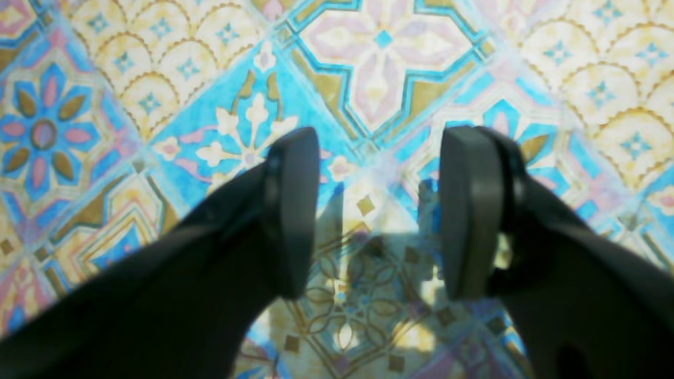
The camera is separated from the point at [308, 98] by 21 cm.
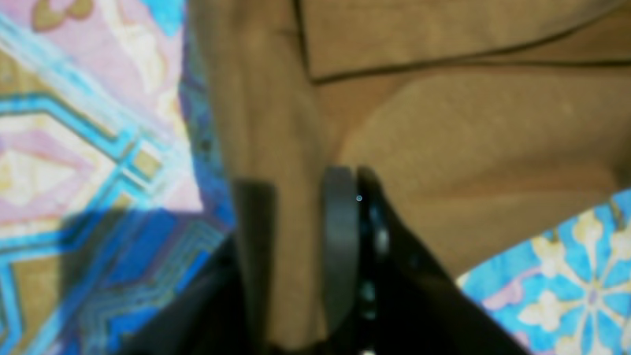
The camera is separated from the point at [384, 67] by 11 cm.
